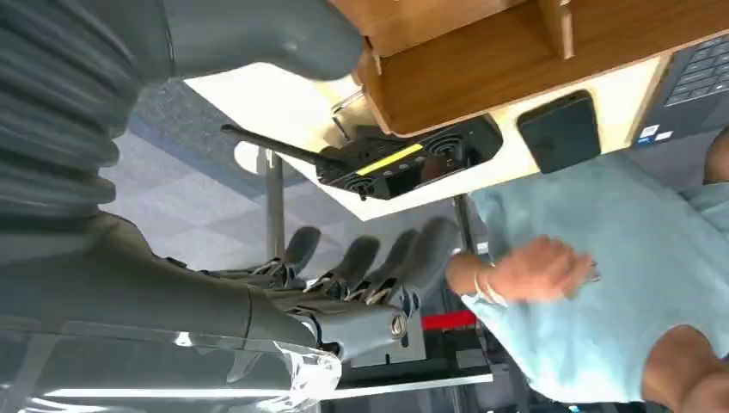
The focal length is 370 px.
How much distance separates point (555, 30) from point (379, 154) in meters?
0.223

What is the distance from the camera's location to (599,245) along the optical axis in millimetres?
632

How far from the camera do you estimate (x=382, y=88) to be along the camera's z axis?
9.22 inches

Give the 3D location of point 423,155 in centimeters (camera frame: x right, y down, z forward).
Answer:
(6.2, -5.8, 40.0)

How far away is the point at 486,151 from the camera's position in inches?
16.57

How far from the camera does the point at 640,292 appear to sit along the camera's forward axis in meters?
0.591

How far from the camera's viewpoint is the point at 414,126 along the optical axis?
0.702 feet

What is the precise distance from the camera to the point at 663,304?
22.66 inches

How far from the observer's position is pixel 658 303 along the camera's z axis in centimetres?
57.8

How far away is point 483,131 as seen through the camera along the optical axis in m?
0.392

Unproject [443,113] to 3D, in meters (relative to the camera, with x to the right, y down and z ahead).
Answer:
(0.044, -0.054, 0.210)

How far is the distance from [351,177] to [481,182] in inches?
10.84

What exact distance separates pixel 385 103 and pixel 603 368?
24.48 inches

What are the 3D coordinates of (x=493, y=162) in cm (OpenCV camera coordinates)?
(18.7, -6.8, 54.3)

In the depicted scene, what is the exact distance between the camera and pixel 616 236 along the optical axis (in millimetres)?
625
